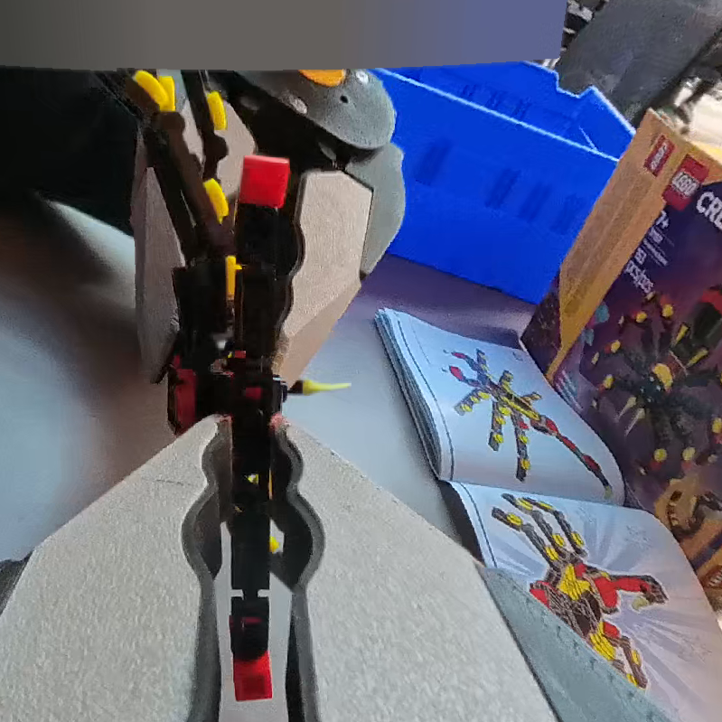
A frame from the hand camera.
The spot at 469,582 appears at a camera distance of 92 mm.
In camera coordinates, the spot at 350,700 has a depth of 72 mm.
The spot at 701,715 has a depth from the camera of 276 mm.
In terms of distance to the camera, between the spot at 477,98 and the spot at 499,337 the larger belongs to the spot at 477,98.
The depth of the spot at 101,216 is 383 mm.
Relative to the camera, the spot at 479,426 sits at a depth of 363 mm.
